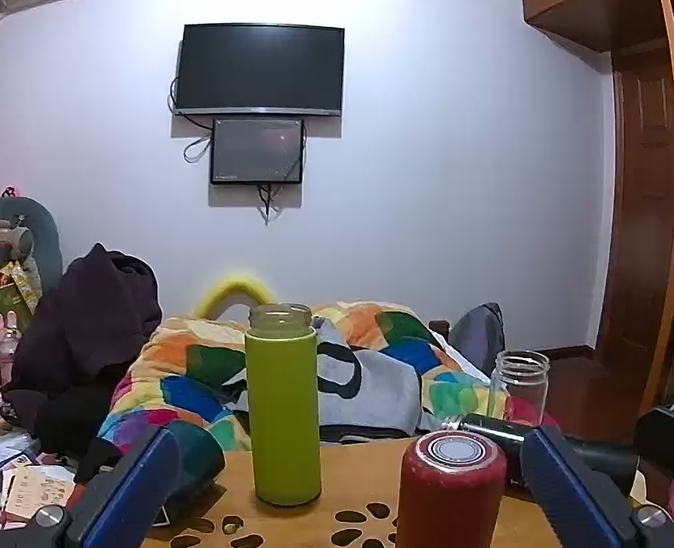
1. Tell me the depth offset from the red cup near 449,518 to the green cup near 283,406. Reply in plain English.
Roughly 0.15 meters farther from the camera.
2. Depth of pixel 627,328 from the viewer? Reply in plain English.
2.04 meters, roughly.
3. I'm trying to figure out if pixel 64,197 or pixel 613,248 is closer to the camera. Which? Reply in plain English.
Pixel 64,197 is nearer.
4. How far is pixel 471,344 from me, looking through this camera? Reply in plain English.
About 1.91 meters from the camera.
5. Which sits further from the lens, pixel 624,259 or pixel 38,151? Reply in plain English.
Pixel 624,259 lies farther out.
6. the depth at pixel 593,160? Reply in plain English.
Looks like 2.18 meters.
